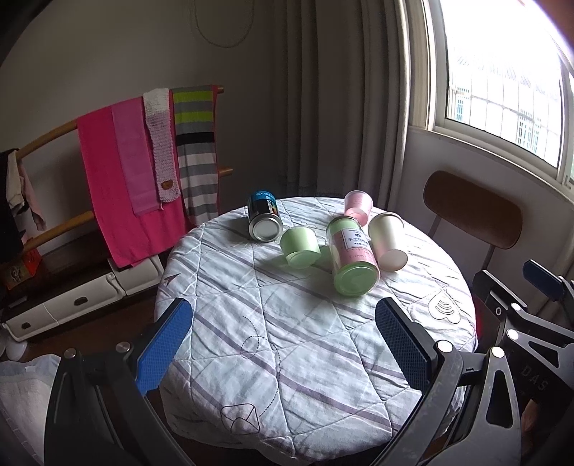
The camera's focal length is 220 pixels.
Can you estimate how wide the green cup at pixel (299, 248) actually is? In cm, please. Format: JSON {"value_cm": 5.8}
I need the width of the blue-black can at pixel (264, 220). In cm, please. Format: JSON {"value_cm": 5.6}
Which has more distance from the camera: the white paper cup at pixel (387, 240) or the quilted striped cloth? Format: JSON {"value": "white paper cup"}
Who is nearer to the camera, the pink-and-green can at pixel (353, 260) or the pink cup at pixel (358, 207)? Format: JSON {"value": "pink-and-green can"}
When you look at this picture and think about how far things are from the camera, which would you say is nearer, the green cup at pixel (299, 248) or the blue-black can at pixel (264, 220)? Format: JSON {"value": "green cup"}
